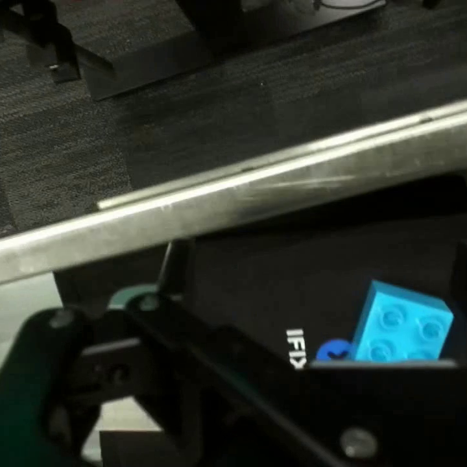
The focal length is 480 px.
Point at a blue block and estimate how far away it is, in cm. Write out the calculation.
Pixel: (406, 320)
Edge pixels: (360, 318), (443, 342)
Apparent span = sqrt((443 - 360)**2 + (342 - 318)**2) = 86 px
Physical span ~ 4.0 cm
Distance from the camera = focal length * physical span / apparent span = 480 * 4.0 / 86 = 22.3 cm
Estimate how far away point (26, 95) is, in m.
1.14
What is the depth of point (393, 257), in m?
0.23
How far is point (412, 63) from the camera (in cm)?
100.1
